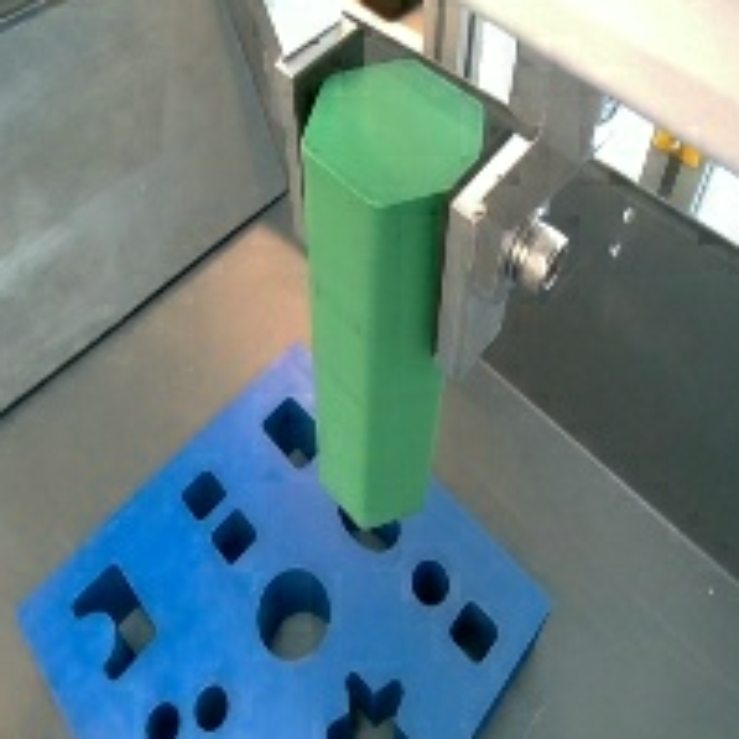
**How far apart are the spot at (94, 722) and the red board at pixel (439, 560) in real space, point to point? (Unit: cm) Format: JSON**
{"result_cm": null}

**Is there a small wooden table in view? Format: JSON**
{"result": false}

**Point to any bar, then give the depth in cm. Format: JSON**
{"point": [373, 365], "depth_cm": 13.2}

